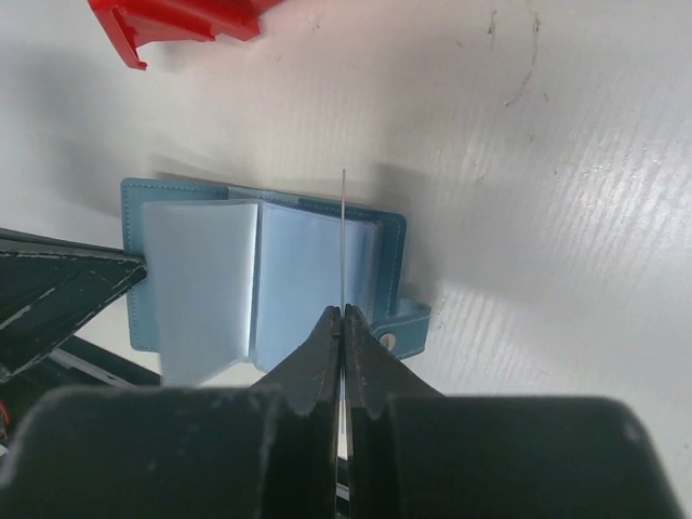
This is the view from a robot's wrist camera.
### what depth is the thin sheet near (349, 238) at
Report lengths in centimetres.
19 centimetres

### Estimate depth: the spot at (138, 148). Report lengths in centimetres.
26 centimetres

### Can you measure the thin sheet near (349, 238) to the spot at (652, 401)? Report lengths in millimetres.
151 millimetres

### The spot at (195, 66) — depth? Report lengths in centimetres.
23 centimetres

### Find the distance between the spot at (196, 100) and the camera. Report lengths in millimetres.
238 millimetres

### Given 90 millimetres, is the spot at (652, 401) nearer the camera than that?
No

